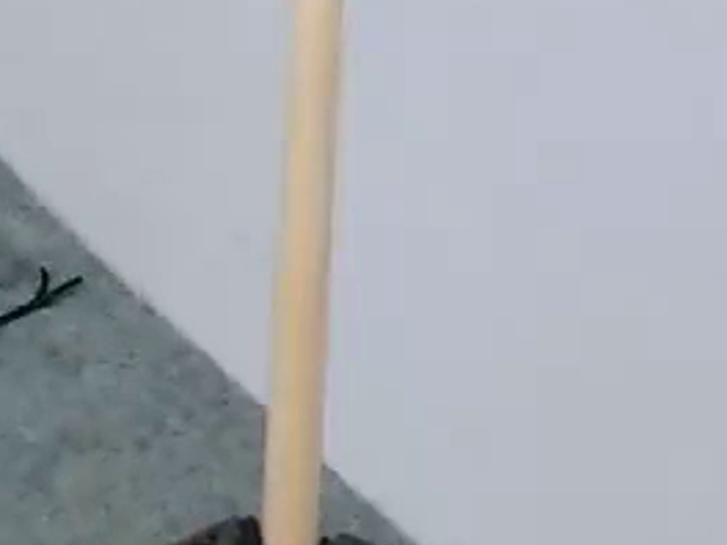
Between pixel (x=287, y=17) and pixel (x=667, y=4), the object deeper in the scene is pixel (x=287, y=17).
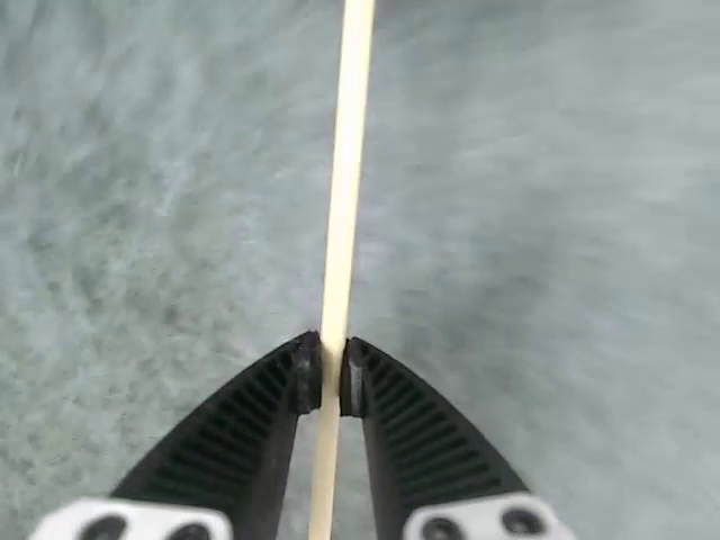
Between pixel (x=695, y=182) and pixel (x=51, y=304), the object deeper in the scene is pixel (x=695, y=182).
